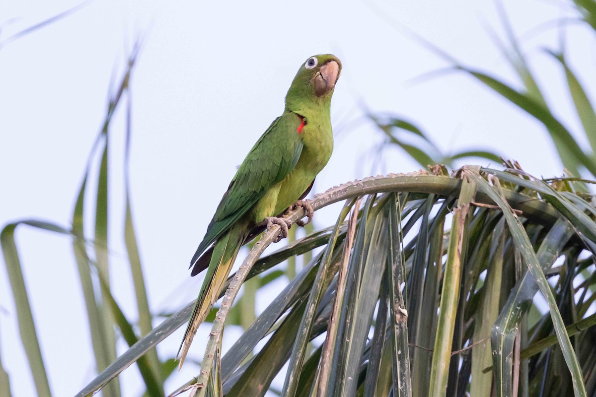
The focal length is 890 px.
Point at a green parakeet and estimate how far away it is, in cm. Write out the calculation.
Location: (267, 180)
Edges: (182, 363), (336, 59)
Apparent size = sqrt((336 - 182)^2 + (363 - 59)^2) = 341 px
Actual size: about 26.0 cm
Depth = focal length * actual size / apparent size = 890 * 26.0 / 341 = 67.9 cm
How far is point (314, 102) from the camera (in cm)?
71.6
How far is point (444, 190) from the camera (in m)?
0.545
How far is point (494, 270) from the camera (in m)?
0.526
